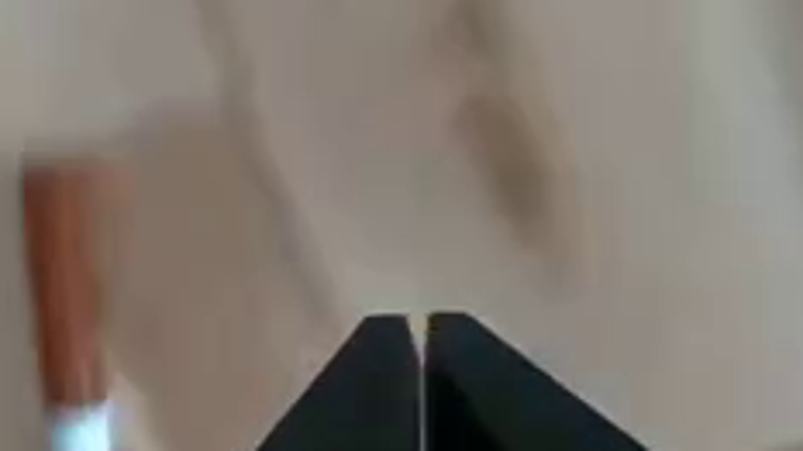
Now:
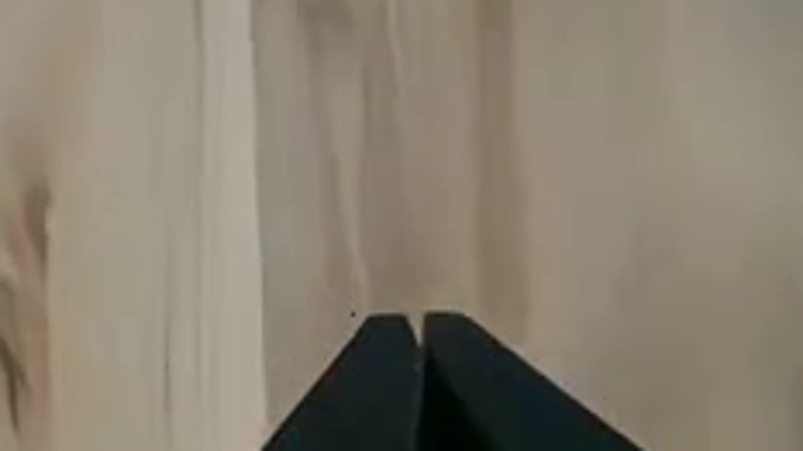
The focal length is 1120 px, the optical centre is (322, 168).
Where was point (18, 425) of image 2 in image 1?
[532, 241]
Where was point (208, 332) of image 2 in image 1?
[707, 82]
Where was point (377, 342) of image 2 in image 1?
on the gripper
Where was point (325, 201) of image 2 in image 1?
out of view
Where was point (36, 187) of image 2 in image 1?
out of view
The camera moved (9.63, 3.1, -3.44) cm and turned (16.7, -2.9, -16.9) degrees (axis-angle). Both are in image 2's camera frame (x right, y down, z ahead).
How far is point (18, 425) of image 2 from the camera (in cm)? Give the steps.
Match in image 1: (532, 241)
Lens distortion: small
Without the rotation = (532, 241) rotated by (-16.7, 2.9, 16.9) degrees = (525, 657)
Shift in x = 525 - 18 = 507 px
Pixels from centre = 525 - 322 = 203 px
Depth = (focal length * move right - pixels from centre * move ahead) / shift = (1120 * 9.63 - 203 * (-3.44)) / 507 = (10785.6 - (-698.32)) / 507 = 11483.92 / 507 = 22.7 cm
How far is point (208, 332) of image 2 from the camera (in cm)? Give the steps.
Match in image 1: (707, 82)
Lens distortion: small
Without the rotation = (707, 82) rotated by (-16.7, 2.9, 16.9) degrees = (745, 542)
Shift in x = 745 - 208 = 537 px
Pixels from centre = 745 - 322 = 423 px
Depth = (focal length * move right - pixels from centre * move ahead) / shift = (1120 * 9.63 - 423 * (-3.44)) / 537 = (10785.6 - (-1455.12)) / 537 = 12240.72 / 537 = 22.8 cm
